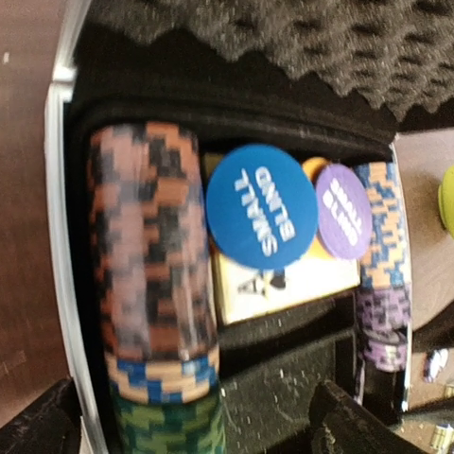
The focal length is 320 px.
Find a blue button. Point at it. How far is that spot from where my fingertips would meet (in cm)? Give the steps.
Where the fingertips would meet: at (196, 401), depth: about 9.3 cm
Blue button: at (261, 207), depth: about 11.0 cm
Ahead = object depth - fingertip depth = 11.0 - 9.3 = 1.7 cm
Right of the fingertips: about 2.3 cm
Down from the fingertips: about -6.3 cm
Distance = sqrt(ahead^2 + right^2 + down^2) = sqrt(1.7^2 + 2.3^2 + (-6.3)^2) = 6.9 cm
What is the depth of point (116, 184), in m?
0.088
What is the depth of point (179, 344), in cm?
8.4
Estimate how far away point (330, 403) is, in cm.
7.8
